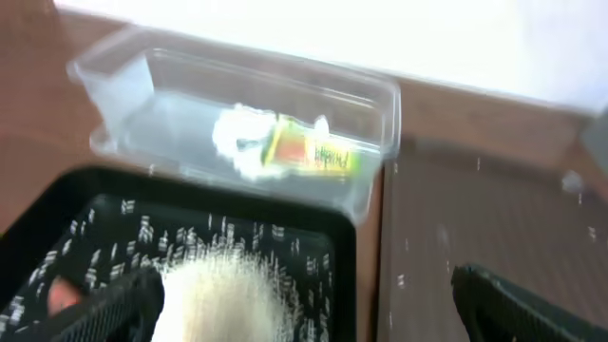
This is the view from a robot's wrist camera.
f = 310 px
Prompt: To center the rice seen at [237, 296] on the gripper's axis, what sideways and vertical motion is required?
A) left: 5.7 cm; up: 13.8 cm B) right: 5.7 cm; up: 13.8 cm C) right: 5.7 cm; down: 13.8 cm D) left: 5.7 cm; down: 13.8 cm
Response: D)

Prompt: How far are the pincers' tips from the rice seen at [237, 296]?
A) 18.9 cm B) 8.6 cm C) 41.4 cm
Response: A)

